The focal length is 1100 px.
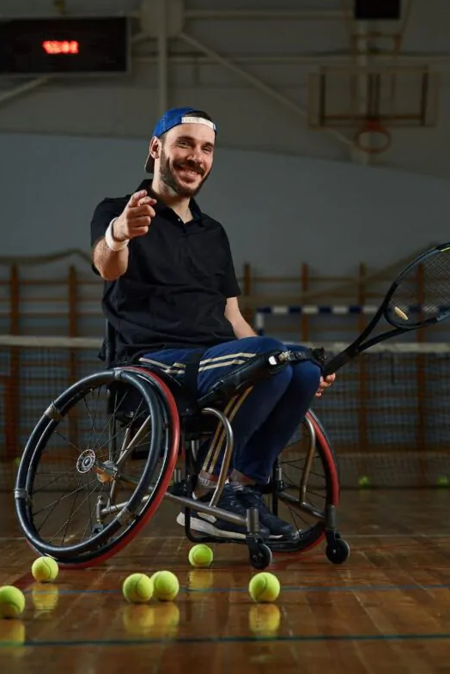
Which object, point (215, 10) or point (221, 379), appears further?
point (215, 10)

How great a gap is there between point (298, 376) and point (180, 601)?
71 cm

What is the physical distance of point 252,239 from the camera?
11.8 metres

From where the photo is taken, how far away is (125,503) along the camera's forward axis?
279cm

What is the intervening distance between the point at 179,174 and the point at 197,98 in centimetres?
903

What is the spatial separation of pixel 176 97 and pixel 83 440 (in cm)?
422

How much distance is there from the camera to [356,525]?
4614 mm

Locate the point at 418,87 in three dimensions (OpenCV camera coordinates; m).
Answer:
(2.03, -2.62, 11.55)

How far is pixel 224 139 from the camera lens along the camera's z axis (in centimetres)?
1203

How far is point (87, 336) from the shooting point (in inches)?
461

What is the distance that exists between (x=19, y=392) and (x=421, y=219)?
458 centimetres

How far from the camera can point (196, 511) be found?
3.07 meters

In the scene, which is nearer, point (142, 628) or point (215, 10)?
point (142, 628)

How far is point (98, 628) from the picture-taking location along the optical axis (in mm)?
2212

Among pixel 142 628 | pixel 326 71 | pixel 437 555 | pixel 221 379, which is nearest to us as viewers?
pixel 142 628

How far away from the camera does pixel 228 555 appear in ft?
11.8

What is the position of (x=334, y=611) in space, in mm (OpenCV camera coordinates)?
(236, 594, 2373)

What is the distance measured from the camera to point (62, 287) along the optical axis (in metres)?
11.7

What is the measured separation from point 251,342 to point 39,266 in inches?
358

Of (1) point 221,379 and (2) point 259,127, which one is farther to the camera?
(2) point 259,127

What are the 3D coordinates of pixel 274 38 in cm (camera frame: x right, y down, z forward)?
(54, -329, 1212)

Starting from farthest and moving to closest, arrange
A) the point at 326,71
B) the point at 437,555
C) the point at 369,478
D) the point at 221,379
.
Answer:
the point at 326,71 → the point at 369,478 → the point at 437,555 → the point at 221,379

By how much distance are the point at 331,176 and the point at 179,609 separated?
965cm
